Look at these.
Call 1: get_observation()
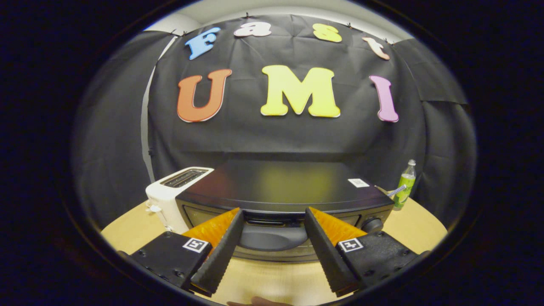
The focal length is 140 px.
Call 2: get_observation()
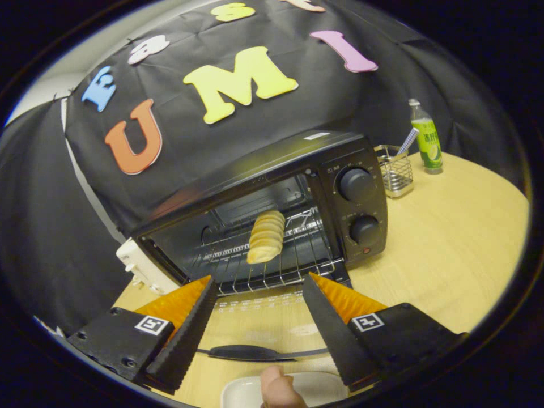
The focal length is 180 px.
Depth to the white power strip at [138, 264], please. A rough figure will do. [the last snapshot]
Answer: 24 cm.
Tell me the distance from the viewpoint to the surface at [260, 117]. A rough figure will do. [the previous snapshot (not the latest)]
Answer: 57 cm.
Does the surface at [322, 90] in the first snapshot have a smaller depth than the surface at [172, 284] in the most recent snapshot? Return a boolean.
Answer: False
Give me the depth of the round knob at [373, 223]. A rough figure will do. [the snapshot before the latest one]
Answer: 14 cm.
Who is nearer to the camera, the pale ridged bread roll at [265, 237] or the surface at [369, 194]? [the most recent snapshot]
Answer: The surface at [369, 194].
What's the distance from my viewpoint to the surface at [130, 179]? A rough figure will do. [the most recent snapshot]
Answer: 61 cm.
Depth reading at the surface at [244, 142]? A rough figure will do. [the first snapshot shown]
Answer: 58 cm.
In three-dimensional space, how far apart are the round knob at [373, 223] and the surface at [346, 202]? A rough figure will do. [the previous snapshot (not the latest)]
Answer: 6 cm.
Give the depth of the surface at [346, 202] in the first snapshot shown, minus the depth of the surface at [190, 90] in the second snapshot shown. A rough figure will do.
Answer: -34 cm.
